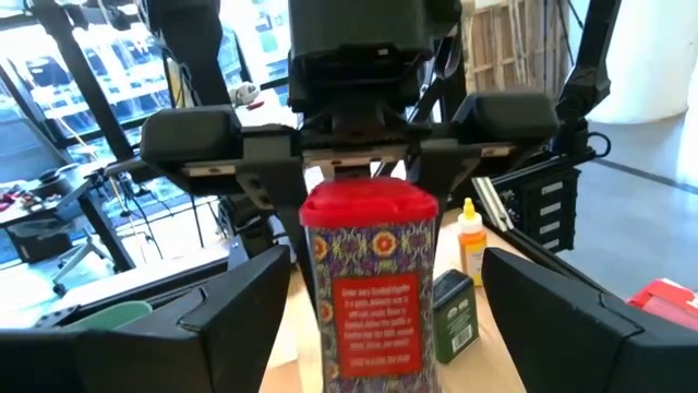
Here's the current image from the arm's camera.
the red-lidded spice can near x=369, y=277 offset above or below gripper aim (wrist camera): Down by 1 cm
